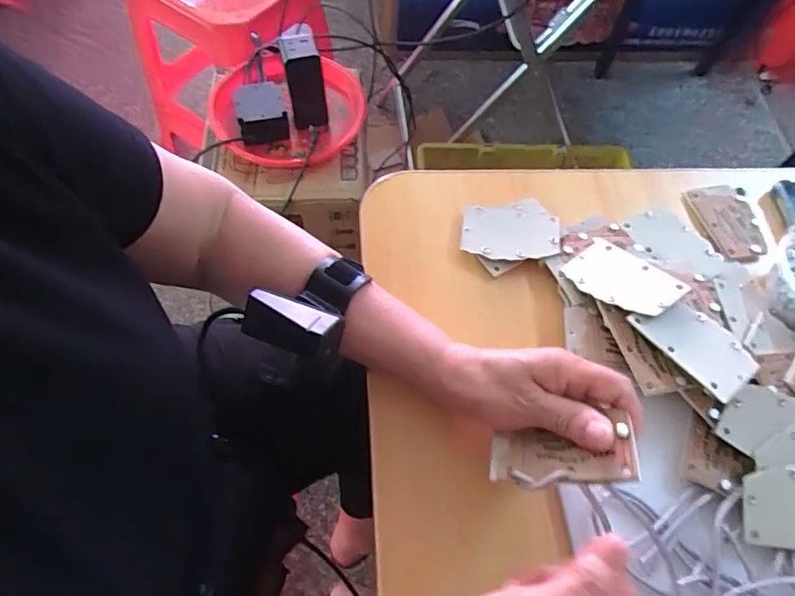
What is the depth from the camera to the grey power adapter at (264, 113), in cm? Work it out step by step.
Edge pixels: (260, 82), (260, 145)
Real size across the view ~ 9.7 cm
Size in the image = 145 - 82 = 63 px
Focal length ~ 520 px
Depth = focal length * real size / size in the image = 520 * 9.7 / 63 = 80.1 cm
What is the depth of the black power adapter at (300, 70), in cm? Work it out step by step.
Edge pixels: (294, 24), (315, 127)
Real size across the view ~ 16.0 cm
Size in the image = sqrt((315 - 294)**2 + (127 - 24)**2) = 105 px
Depth = focal length * real size / size in the image = 520 * 16.0 / 105 = 79.2 cm
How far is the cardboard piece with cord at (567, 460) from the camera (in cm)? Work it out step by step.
Edge pixels: (490, 455), (636, 444)
Real size across the view ~ 8.8 cm
Size in the image = sqrt((636 - 490)**2 + (455 - 444)**2) = 146 px
Depth = focal length * real size / size in the image = 520 * 8.8 / 146 = 31.3 cm
